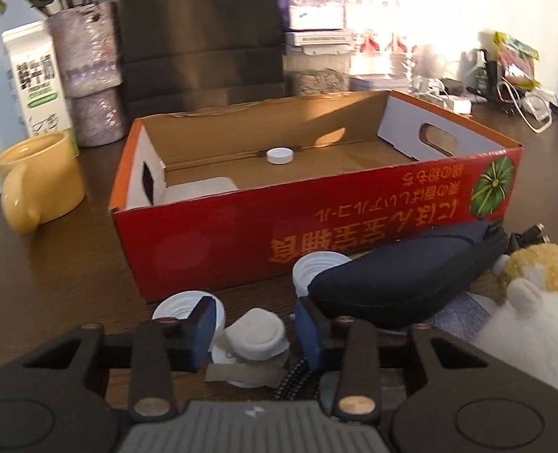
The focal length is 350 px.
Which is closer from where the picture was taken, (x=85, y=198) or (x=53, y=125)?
(x=85, y=198)

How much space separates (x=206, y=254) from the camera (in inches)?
8.10

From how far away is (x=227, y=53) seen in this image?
0.50 meters

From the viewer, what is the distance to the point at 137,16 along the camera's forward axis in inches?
17.25

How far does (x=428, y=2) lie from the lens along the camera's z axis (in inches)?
24.86

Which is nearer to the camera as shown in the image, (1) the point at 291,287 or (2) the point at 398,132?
(1) the point at 291,287

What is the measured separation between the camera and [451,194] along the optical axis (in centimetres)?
24.4

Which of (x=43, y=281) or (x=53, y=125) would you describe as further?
(x=53, y=125)

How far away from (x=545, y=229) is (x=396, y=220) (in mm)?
180

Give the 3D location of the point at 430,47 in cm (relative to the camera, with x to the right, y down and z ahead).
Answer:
(33.9, -38.8, 64.2)

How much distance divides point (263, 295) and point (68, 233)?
0.21m

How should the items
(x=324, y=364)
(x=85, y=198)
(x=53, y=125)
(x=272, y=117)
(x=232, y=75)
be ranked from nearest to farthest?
(x=324, y=364), (x=85, y=198), (x=272, y=117), (x=53, y=125), (x=232, y=75)

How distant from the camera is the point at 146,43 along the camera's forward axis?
0.47 m

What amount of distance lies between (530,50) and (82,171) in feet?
3.73

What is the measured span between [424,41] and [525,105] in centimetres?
28.9

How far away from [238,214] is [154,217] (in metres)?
0.05

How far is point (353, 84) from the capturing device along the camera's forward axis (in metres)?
0.60

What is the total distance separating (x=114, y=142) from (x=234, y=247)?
43.5 cm

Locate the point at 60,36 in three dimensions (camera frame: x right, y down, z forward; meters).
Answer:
(-0.331, -0.293, 0.400)

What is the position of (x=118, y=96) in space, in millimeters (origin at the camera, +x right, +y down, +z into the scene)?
(-265, -217, 510)

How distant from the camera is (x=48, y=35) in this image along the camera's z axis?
15.04 inches

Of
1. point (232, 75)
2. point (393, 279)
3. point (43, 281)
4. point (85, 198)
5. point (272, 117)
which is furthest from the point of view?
point (232, 75)

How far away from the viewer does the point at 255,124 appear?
1.321 feet
